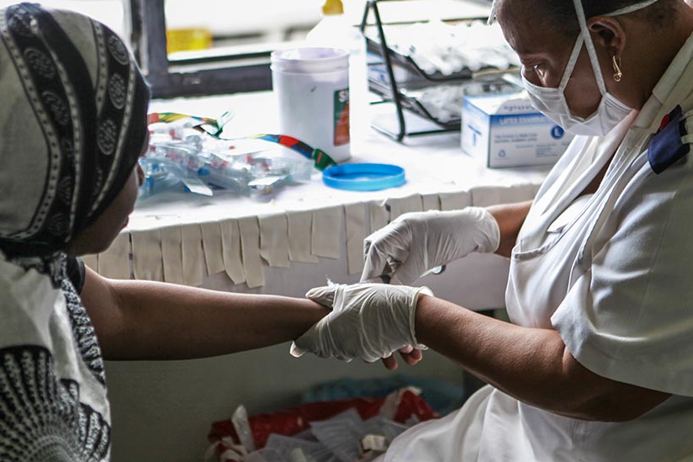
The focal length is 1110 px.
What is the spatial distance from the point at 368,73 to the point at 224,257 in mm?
717

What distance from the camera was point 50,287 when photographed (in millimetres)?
1084

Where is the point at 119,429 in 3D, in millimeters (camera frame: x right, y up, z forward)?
(-439, -384, 2139)

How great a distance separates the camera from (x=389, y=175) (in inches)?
76.0

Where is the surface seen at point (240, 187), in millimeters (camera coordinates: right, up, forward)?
(-181, 74, 1898)

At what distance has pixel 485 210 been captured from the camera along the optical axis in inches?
71.2

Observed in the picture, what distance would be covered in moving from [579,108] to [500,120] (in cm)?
46

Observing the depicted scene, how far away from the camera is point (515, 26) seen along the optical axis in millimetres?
1443

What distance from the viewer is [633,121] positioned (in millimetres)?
1466

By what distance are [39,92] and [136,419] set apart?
48.3 inches

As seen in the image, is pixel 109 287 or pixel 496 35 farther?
pixel 496 35

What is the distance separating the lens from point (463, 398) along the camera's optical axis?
2.28 m

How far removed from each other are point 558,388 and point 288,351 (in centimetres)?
93

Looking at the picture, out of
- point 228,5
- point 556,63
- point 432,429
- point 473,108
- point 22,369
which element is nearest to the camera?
point 22,369

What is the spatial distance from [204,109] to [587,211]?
1124 mm

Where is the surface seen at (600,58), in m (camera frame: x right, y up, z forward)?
(0.32, 0.22, 1.42)

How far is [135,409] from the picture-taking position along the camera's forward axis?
214 centimetres

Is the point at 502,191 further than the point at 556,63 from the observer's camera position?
Yes

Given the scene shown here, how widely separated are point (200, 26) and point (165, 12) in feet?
9.13

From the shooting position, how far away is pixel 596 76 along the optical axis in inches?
56.3

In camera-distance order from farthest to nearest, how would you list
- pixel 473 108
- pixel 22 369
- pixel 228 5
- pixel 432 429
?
pixel 228 5, pixel 473 108, pixel 432 429, pixel 22 369

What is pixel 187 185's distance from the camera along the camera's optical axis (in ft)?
6.17

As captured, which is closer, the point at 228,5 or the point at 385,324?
the point at 385,324
